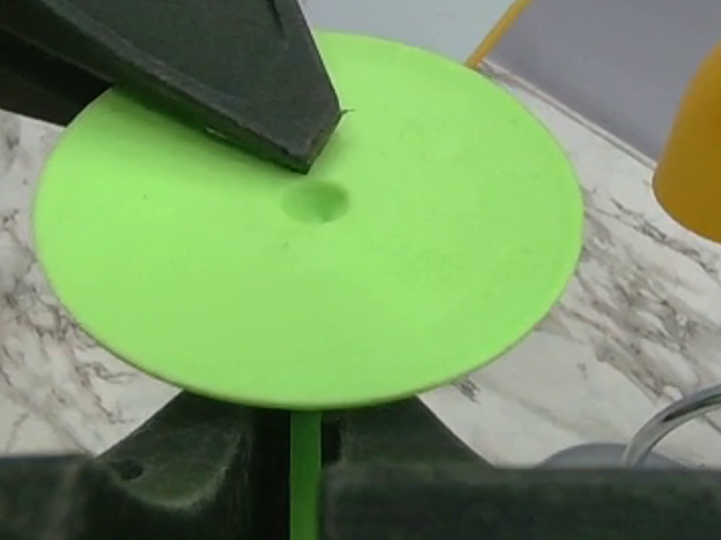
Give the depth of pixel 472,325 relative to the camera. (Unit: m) 0.092 m.
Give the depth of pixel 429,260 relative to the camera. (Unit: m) 0.099 m.
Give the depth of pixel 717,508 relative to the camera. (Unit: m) 0.032 m.
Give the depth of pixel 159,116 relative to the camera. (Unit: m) 0.117 m.
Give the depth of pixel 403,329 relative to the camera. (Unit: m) 0.092 m.
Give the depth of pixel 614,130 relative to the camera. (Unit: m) 0.752 m.
